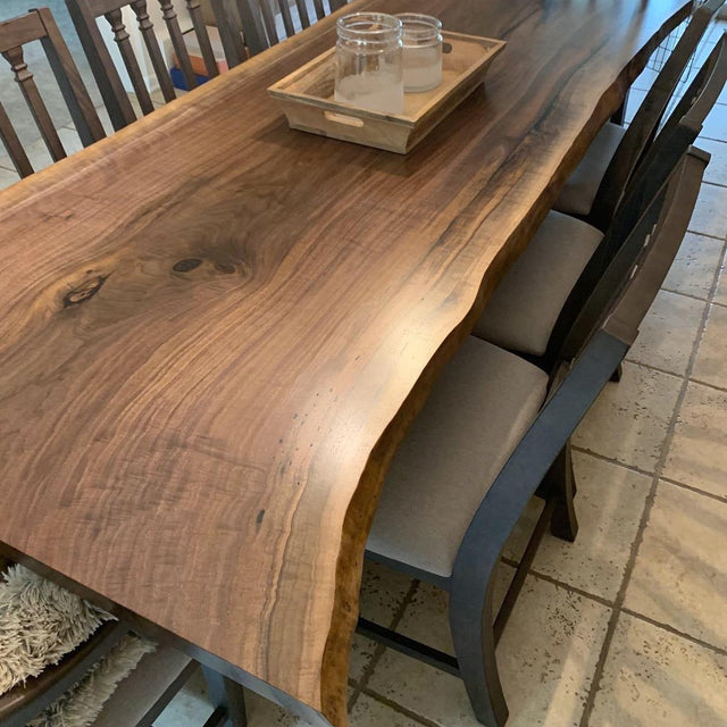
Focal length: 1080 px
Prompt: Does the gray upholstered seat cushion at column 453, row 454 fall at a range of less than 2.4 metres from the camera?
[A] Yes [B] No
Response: A

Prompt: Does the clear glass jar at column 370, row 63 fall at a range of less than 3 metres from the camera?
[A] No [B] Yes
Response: B

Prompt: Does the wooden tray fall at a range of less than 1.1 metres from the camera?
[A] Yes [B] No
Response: B

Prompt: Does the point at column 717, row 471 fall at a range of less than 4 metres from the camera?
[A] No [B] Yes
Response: B

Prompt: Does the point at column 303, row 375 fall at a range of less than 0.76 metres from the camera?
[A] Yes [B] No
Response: B

